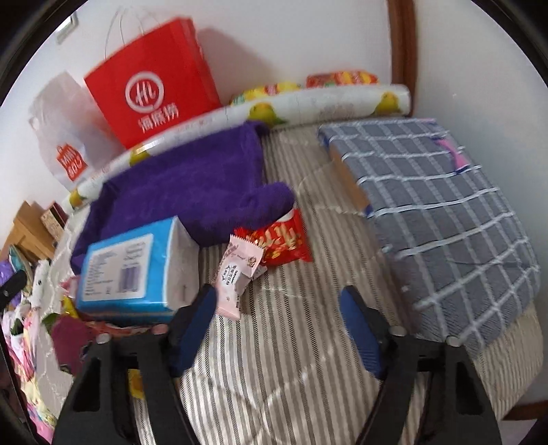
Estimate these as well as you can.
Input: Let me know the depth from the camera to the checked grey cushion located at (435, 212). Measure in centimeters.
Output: 17.0cm
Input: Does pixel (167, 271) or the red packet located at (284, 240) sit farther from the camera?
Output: the red packet located at (284, 240)
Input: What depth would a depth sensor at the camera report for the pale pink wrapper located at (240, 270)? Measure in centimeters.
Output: 17.8cm
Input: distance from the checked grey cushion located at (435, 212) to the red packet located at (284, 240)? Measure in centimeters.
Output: 15.7cm
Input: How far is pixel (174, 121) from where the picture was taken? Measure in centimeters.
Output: 33.4cm
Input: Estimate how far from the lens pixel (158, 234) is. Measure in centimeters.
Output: 17.3cm
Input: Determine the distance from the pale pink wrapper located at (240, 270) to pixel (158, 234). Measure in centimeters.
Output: 8.4cm
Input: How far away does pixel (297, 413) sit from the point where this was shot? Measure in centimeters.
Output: 12.2cm
